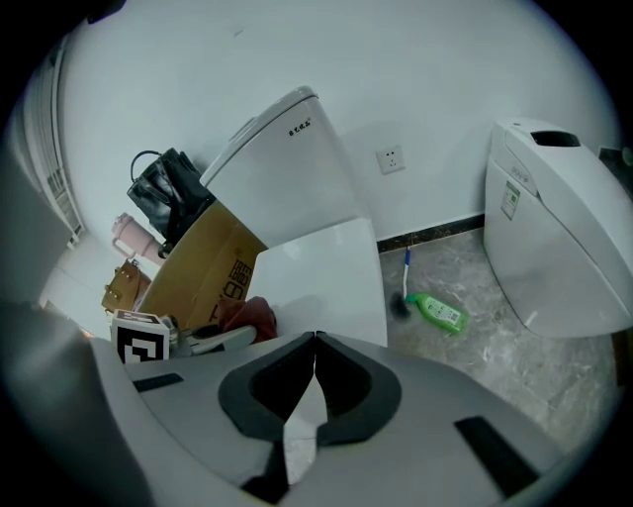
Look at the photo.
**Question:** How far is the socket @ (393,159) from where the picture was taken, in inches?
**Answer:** 16.3 inches

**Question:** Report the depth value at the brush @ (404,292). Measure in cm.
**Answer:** 56.7 centimetres

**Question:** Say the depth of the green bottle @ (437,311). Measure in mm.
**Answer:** 436 millimetres

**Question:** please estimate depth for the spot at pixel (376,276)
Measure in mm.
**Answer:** 246 millimetres

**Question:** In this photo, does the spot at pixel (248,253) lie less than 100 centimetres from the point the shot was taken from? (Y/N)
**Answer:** Y

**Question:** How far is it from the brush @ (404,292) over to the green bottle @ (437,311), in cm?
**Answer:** 15.6 centimetres

